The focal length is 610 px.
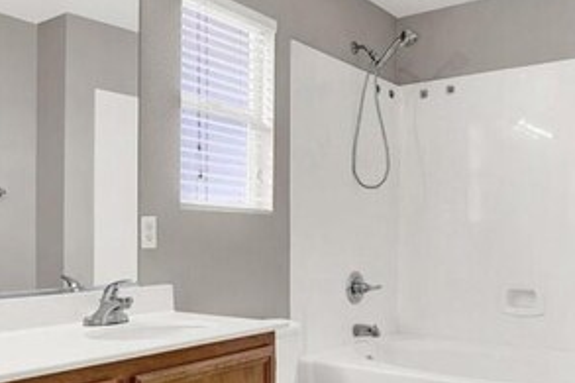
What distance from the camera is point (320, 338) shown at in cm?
311

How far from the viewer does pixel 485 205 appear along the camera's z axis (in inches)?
139

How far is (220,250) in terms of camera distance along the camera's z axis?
8.45 feet

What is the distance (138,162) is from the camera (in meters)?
2.23

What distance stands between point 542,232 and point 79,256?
2.47 meters

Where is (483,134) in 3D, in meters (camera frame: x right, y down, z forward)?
(1.13, -0.32, 3.56)

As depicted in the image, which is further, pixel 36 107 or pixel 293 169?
pixel 293 169

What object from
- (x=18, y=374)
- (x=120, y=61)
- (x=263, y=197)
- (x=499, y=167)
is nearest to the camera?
(x=18, y=374)

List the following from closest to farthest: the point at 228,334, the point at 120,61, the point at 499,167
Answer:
1. the point at 228,334
2. the point at 120,61
3. the point at 499,167

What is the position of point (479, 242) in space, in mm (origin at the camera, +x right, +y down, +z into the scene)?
(1114, 305, 3543)

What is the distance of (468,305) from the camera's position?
3542 millimetres

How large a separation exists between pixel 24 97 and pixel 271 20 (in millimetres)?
1337

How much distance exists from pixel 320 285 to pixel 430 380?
2.63 feet

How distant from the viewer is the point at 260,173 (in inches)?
113

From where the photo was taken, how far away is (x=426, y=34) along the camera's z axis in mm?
3854

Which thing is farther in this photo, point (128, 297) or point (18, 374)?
point (128, 297)

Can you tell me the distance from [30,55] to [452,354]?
2.64m

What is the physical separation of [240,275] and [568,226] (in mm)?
1818

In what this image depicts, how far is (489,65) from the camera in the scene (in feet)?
11.8

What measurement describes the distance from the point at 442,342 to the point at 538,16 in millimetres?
1895

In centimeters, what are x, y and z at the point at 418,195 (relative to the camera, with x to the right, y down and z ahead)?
(81, 3, 378)

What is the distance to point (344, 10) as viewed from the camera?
345 centimetres

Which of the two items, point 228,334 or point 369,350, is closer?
point 228,334
